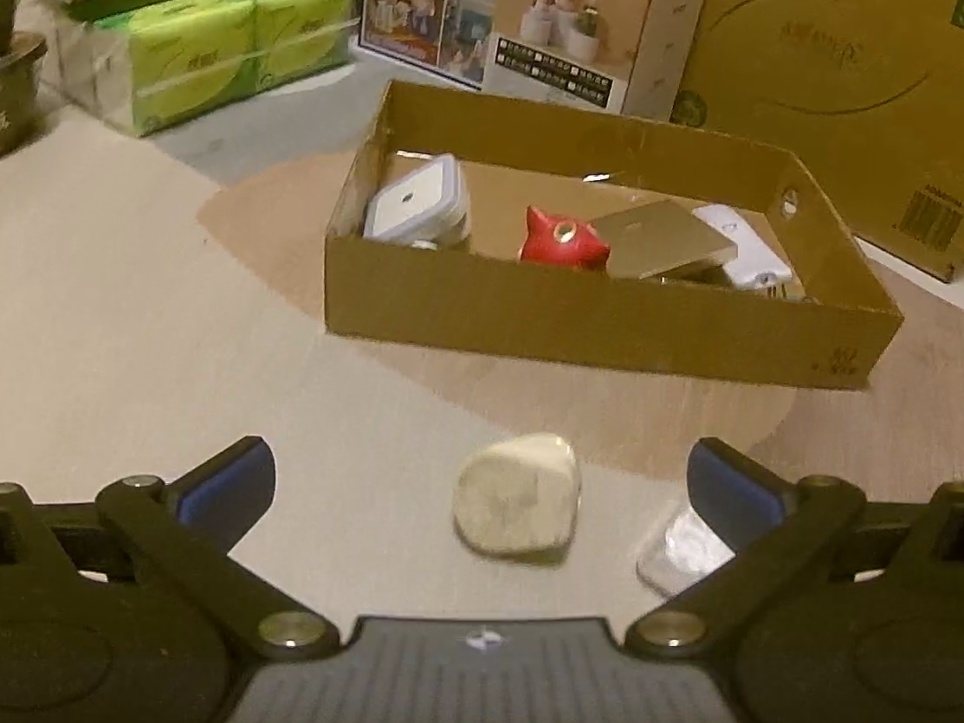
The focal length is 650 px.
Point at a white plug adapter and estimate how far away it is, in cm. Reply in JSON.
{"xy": [518, 505], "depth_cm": 24.3}
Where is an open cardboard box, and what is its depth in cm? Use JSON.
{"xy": [587, 327], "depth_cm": 33.2}
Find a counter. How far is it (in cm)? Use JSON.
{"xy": [24, 345], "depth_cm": 29.1}
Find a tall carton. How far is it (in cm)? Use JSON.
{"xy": [847, 24], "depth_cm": 45.3}
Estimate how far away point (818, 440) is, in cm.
33.2
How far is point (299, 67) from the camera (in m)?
0.592
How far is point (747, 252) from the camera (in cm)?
38.3
